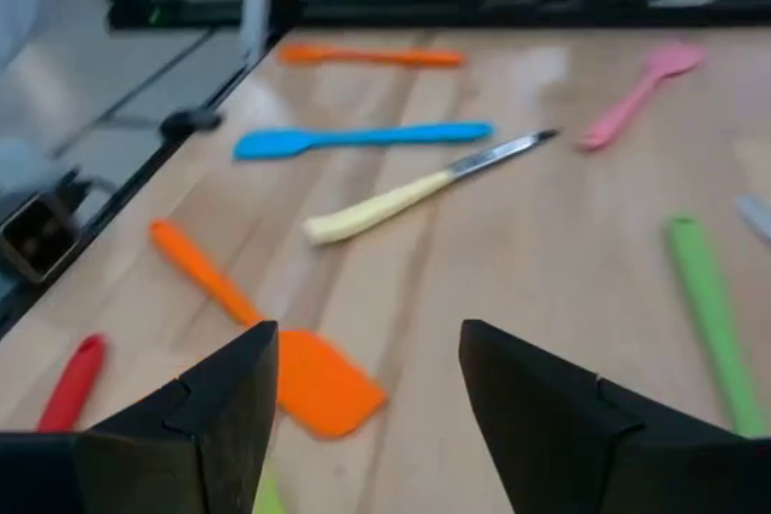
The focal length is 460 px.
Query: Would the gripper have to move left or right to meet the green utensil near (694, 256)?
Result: right
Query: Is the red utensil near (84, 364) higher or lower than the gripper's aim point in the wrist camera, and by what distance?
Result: 0.082 metres down
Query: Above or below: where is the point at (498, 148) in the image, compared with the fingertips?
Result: above
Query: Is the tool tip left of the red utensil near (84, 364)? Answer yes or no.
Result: no
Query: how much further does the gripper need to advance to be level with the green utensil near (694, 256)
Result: 0.135 metres
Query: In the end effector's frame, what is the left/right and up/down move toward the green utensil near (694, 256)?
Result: 0.188 metres right and 0.030 metres down
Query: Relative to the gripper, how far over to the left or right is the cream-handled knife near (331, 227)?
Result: 0.007 metres left
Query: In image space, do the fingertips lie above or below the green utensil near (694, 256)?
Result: below
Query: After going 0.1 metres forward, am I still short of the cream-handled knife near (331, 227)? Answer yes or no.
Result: yes
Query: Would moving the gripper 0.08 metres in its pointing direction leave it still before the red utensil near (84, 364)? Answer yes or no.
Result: yes
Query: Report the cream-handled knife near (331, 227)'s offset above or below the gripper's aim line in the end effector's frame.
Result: 0.028 metres down
